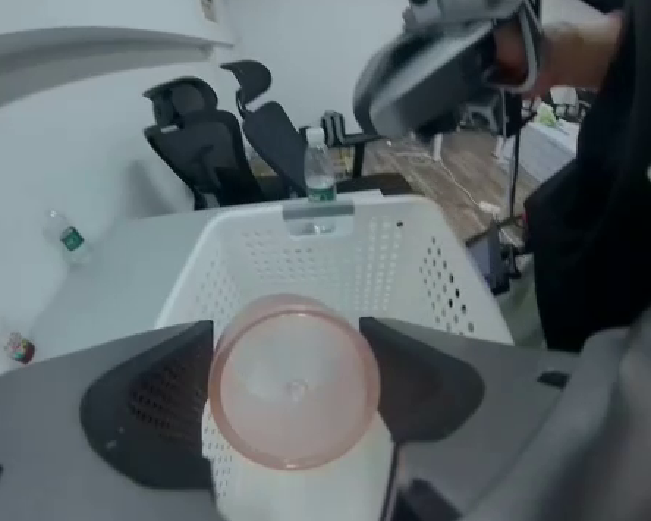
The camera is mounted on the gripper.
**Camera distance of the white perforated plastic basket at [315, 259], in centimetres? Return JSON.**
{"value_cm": 28.4}

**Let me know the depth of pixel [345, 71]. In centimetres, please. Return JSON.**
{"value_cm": 206.9}

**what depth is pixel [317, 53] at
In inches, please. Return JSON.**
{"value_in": 73.9}

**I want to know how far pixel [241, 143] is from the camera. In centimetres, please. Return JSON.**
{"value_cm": 70.8}

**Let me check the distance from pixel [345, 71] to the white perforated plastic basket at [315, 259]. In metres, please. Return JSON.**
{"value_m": 2.857}

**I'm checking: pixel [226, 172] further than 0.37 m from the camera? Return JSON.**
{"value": true}

